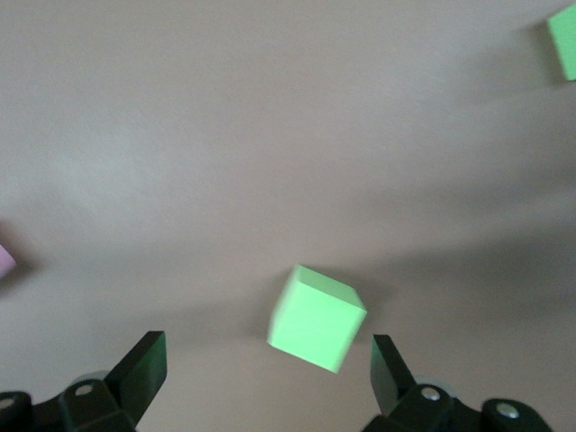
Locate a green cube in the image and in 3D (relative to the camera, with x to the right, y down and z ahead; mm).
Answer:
(316, 316), at (21, 79, 285)

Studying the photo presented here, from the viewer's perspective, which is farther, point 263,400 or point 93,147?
point 263,400

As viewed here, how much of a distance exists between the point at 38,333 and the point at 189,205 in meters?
0.207

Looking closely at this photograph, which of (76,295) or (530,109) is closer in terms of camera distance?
(530,109)

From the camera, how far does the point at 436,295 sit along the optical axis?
0.346 m

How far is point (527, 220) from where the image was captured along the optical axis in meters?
0.337

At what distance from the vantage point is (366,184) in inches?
13.18

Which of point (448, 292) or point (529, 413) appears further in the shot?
point (448, 292)

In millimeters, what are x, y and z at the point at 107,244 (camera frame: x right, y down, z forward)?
(-181, 24, 343)

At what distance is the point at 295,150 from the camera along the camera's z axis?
33.2 centimetres

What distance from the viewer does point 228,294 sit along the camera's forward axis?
34.8 centimetres

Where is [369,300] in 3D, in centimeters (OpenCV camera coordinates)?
(7.8, 8.0, 34.8)

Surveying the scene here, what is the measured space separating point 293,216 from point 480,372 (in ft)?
0.820

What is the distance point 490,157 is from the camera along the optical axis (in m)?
0.331

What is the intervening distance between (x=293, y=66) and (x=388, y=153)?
12.0 centimetres

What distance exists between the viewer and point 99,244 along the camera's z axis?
1.126 feet

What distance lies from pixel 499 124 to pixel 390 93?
0.108 m

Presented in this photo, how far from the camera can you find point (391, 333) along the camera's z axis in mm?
351
